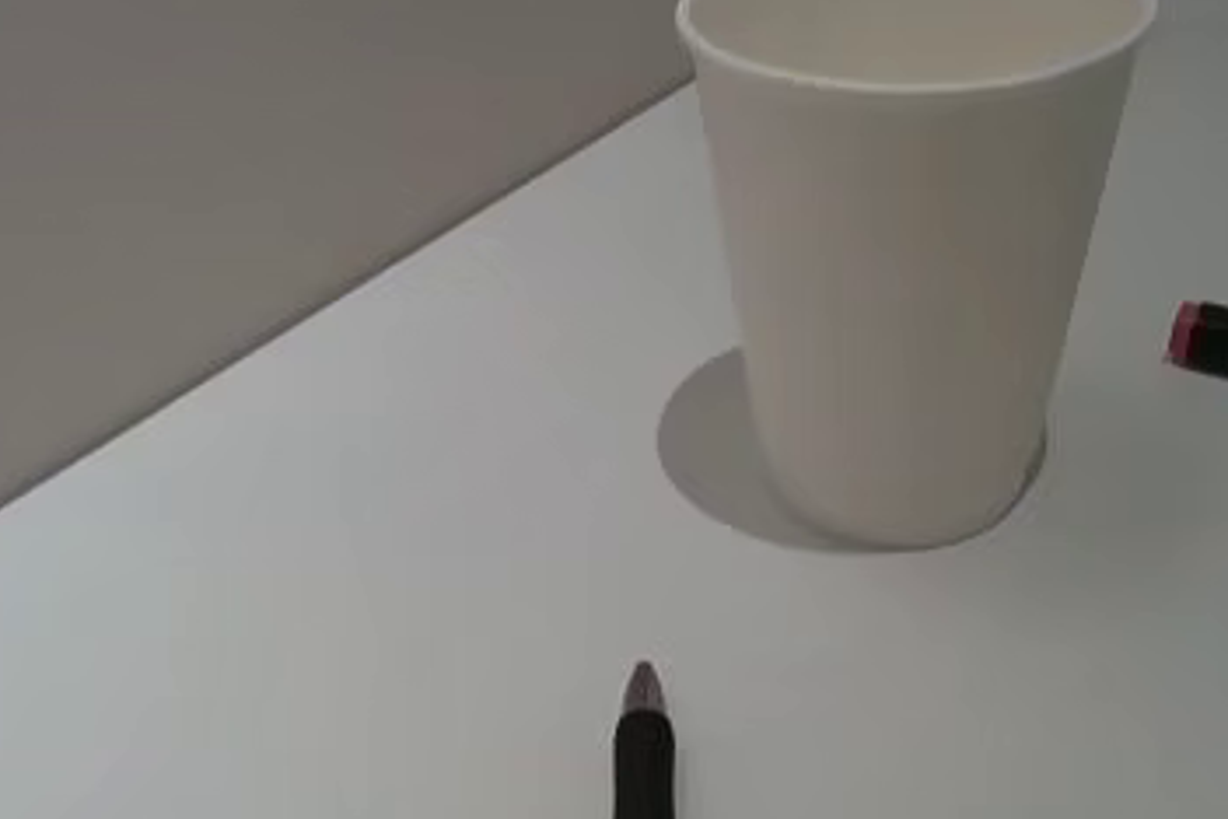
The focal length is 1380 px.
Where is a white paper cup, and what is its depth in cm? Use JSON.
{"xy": [872, 250], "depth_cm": 24.4}
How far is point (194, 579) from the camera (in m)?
0.295
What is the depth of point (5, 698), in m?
0.267
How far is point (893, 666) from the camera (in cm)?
26.4
